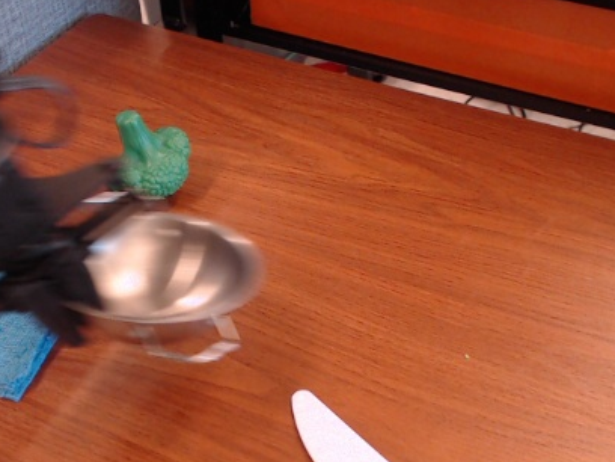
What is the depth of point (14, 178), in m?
0.351
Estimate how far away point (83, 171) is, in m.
0.387
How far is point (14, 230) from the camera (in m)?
0.364
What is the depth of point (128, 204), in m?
0.400
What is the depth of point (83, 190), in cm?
38.0
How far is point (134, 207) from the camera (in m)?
0.403
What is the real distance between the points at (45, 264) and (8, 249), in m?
0.025
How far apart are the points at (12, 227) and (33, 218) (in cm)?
0.9
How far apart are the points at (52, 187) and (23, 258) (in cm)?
3.3
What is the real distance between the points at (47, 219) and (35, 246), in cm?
1.2
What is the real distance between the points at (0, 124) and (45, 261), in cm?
6.7
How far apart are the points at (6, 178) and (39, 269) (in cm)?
5.2
